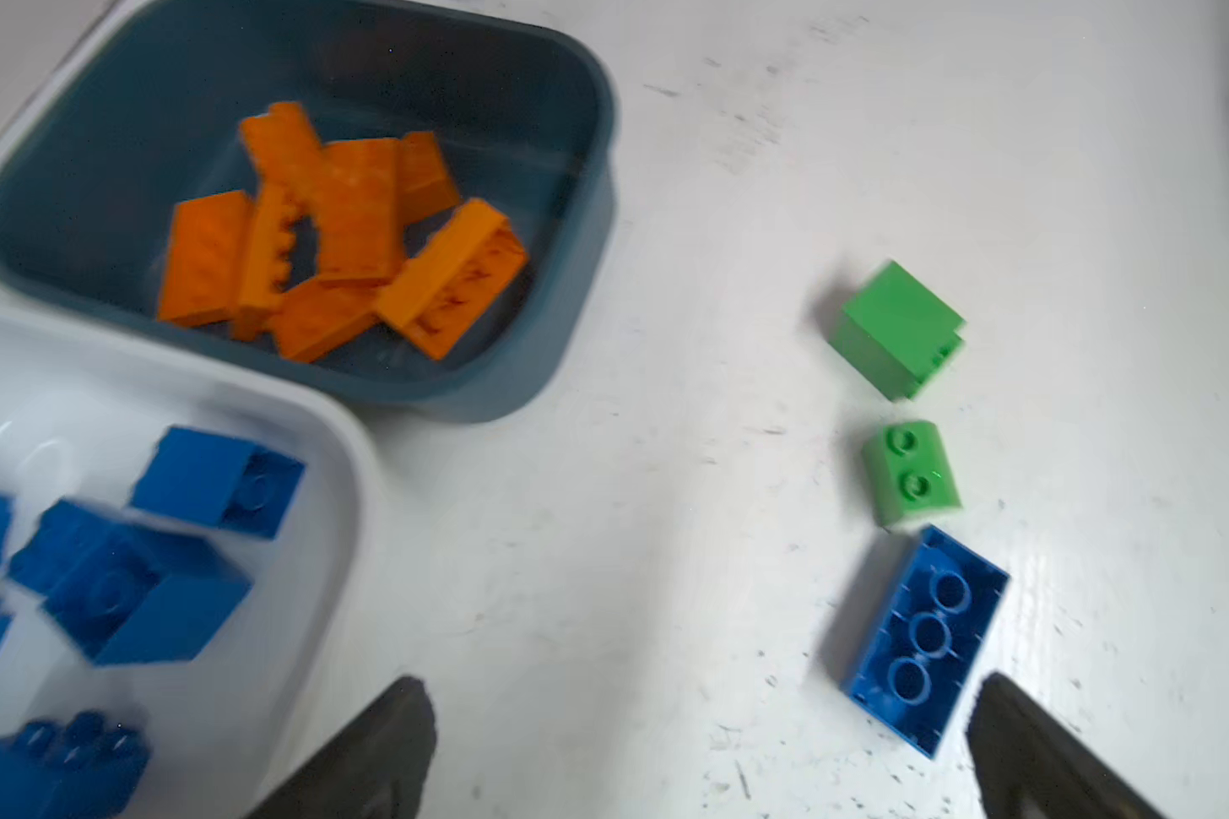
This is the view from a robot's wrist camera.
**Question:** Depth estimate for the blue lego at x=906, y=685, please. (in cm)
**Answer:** 19.3

